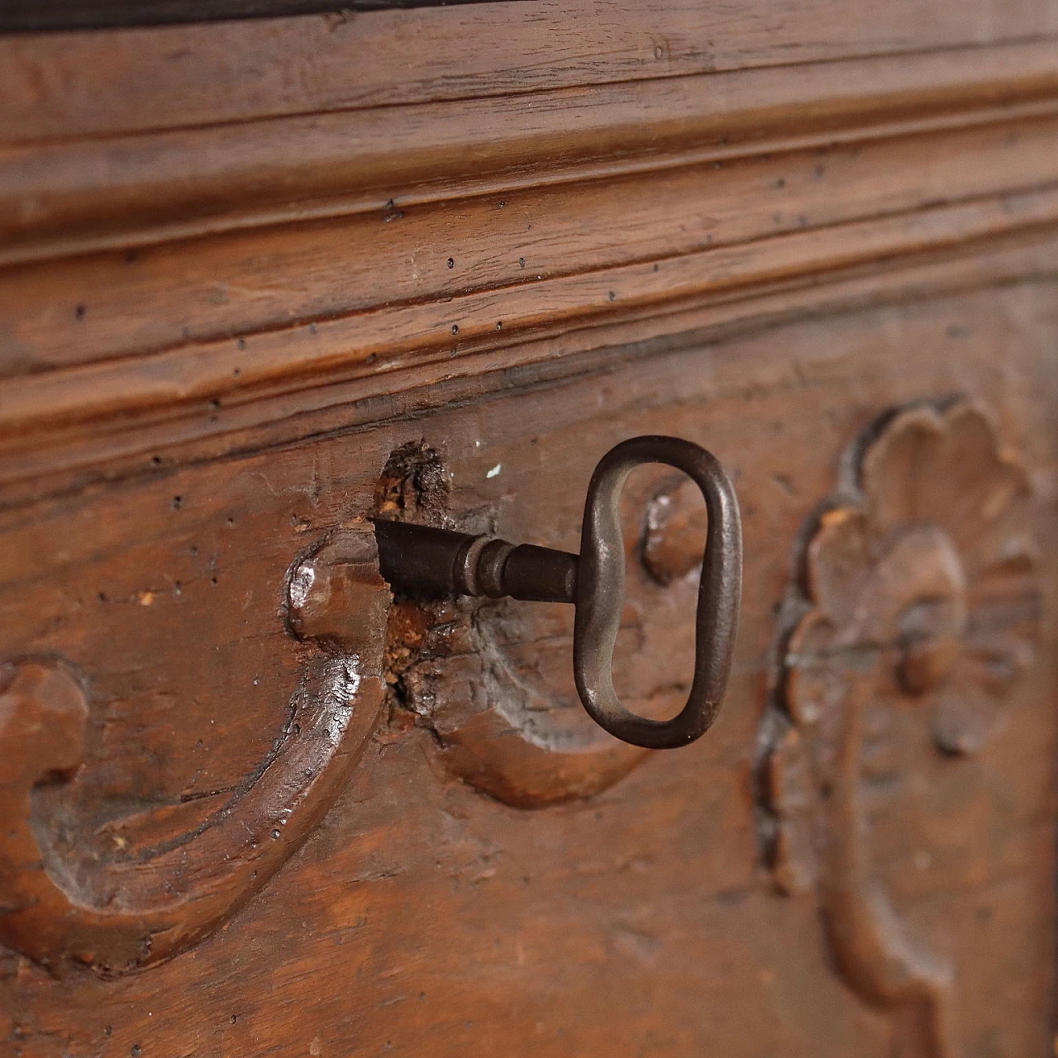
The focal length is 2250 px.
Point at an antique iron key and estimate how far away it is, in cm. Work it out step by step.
Location: (597, 585)
Edge pixels: (374, 531), (736, 617)
Span in pixels = sqrt((736 - 374)^2 + (617 - 531)^2) = 372 px
True span ≈ 4.8 cm
Depth = focal length * true span / span in pixels = 2250 * 4.8 / 372 = 29.0 cm
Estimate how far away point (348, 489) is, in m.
0.303
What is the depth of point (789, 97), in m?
0.324
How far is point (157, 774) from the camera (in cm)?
28.9
